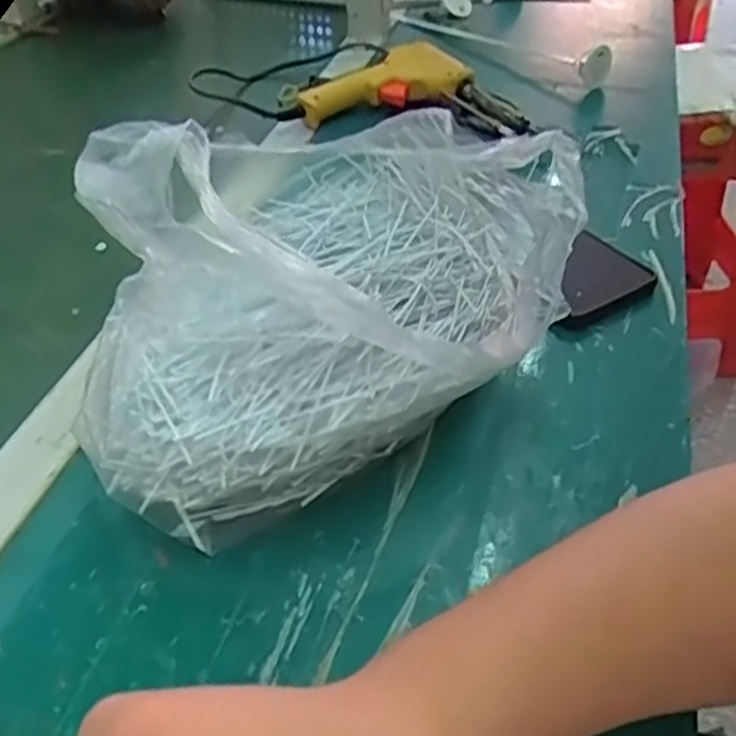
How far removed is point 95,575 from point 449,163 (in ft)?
0.911

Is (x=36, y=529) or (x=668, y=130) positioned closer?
(x=36, y=529)

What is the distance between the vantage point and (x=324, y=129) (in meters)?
0.738

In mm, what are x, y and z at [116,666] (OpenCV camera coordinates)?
(-100, 119, 310)

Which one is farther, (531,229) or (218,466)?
(531,229)

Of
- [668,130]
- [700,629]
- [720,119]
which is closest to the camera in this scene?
[700,629]

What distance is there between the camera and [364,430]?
0.334 m

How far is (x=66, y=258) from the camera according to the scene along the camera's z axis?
56.8 centimetres

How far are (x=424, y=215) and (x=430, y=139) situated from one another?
4.5 cm

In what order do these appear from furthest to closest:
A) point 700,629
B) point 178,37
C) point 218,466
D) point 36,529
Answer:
1. point 178,37
2. point 36,529
3. point 218,466
4. point 700,629

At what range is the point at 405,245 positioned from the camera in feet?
1.320

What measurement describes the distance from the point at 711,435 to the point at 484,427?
3.912 ft

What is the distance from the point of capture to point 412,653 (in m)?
0.217

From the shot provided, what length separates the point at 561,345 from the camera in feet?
1.492

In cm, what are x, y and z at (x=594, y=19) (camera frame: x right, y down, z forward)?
(27.5, -42.4, 94.7)

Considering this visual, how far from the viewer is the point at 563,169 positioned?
0.444 metres

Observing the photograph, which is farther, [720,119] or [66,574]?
[720,119]

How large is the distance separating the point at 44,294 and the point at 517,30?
76.1 centimetres

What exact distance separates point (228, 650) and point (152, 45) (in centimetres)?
84.9

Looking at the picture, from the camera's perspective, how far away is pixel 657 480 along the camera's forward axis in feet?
1.250

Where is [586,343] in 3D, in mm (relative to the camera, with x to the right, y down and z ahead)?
(129, -15, 458)

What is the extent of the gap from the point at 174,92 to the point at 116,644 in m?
0.688

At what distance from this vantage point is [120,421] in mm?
348
